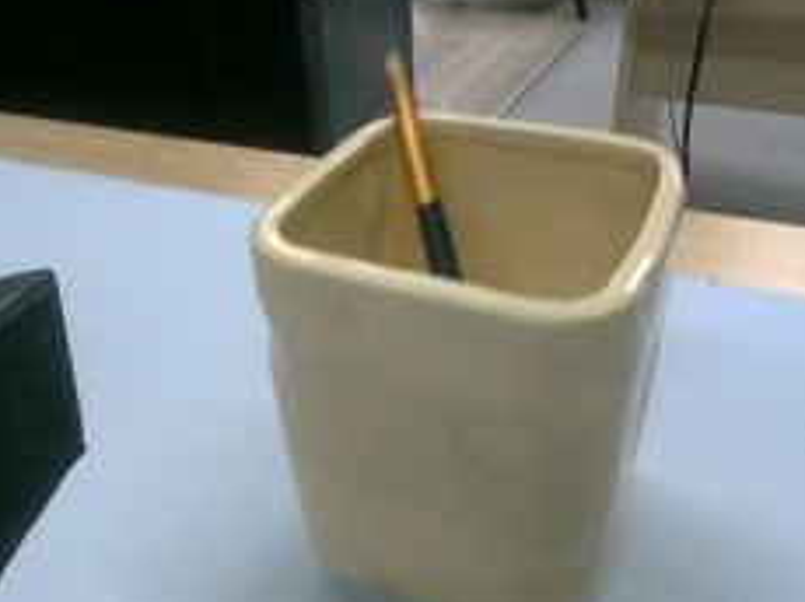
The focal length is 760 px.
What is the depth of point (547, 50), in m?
2.756
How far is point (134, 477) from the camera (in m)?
0.257
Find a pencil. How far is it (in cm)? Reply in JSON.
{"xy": [421, 183], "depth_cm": 20.1}
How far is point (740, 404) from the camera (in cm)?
26.8
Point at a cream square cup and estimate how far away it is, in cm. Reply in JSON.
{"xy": [463, 386], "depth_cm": 14.7}
